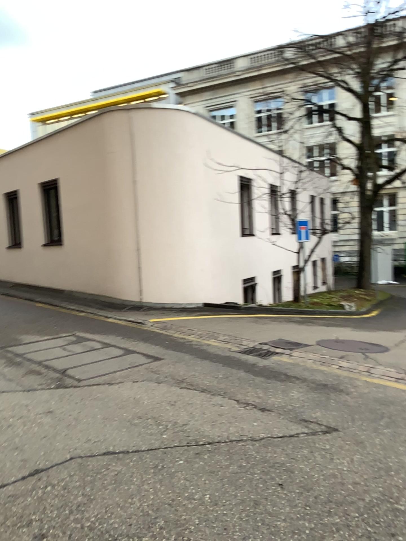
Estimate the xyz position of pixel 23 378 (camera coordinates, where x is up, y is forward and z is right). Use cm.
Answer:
(-127, 499, -199)

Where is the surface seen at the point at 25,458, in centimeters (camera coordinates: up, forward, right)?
(-136, 314, -124)

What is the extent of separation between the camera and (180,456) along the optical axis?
317cm

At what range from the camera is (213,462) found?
3072mm

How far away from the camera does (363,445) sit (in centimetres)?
327

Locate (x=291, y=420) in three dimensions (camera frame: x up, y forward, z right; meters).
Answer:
(-1.32, 3.78, 0.76)

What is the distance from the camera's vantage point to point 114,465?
9.98 ft

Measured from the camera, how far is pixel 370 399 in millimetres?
4250

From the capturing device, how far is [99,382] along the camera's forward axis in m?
4.86

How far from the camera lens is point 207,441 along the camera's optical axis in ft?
11.2

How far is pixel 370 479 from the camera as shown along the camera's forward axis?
9.27ft

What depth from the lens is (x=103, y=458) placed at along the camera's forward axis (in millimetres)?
3129

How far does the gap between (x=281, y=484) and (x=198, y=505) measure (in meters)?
0.55

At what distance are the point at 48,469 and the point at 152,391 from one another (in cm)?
165
